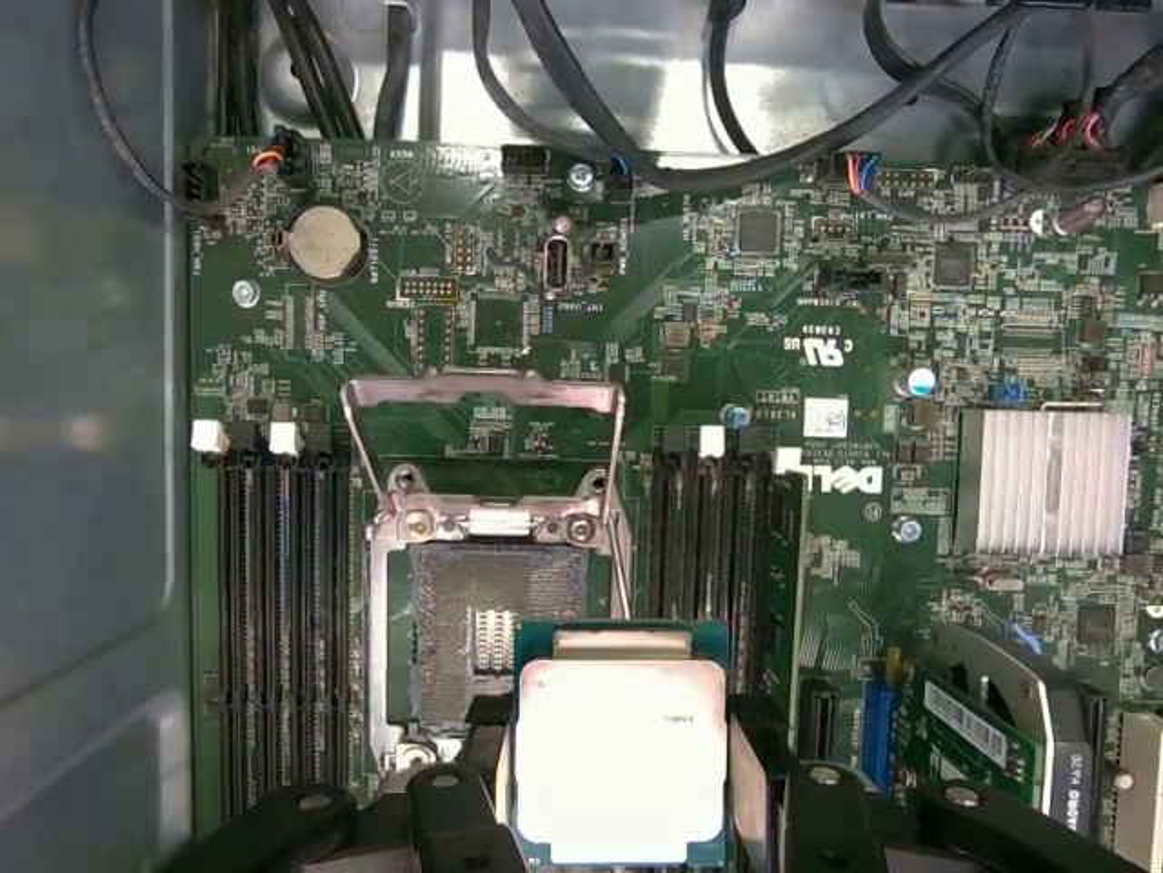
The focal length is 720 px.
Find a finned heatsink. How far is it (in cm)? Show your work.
Location: (1043, 473)
Edge pixels: (960, 478), (1127, 486)
Size in pixels = √((1127 - 960)² + (486 - 478)²) = 167 px
Actual size ≈ 4.7 cm
Depth = focal length · actual size / size in pixels = 720 · 4.7 / 167 = 20.3 cm
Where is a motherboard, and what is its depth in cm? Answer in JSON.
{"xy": [878, 426], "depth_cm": 21.6}
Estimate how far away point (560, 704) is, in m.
0.142
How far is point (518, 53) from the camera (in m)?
0.219
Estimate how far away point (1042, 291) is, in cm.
21.4
